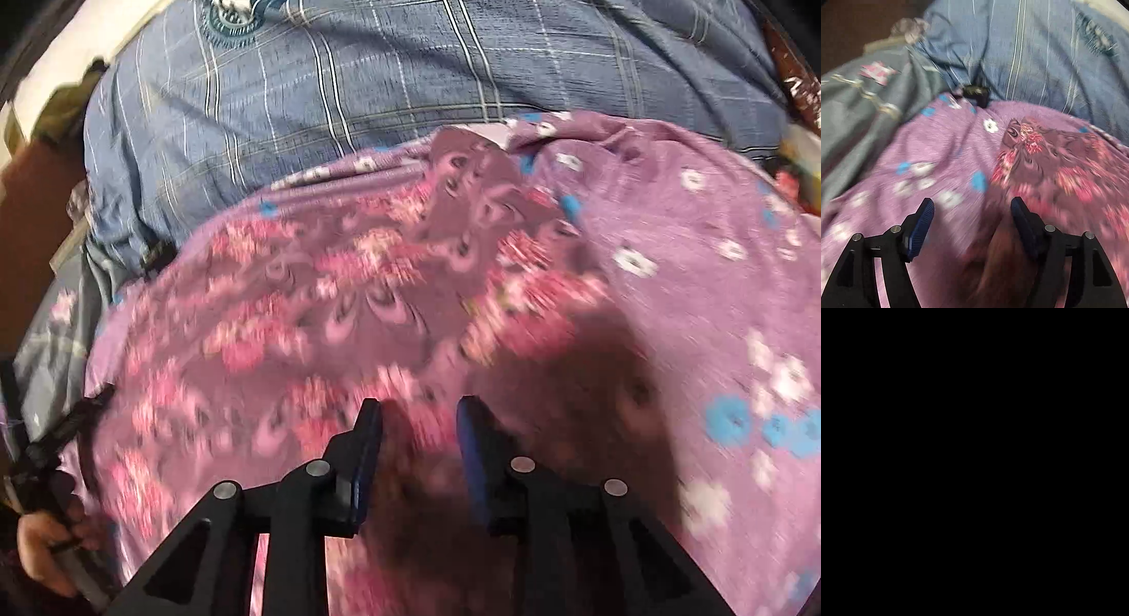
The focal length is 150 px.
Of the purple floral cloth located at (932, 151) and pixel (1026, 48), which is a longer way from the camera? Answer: Pixel (1026, 48)
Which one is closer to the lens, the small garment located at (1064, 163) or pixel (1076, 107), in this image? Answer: The small garment located at (1064, 163)
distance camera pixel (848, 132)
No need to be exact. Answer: 12 cm
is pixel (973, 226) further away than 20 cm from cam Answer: No
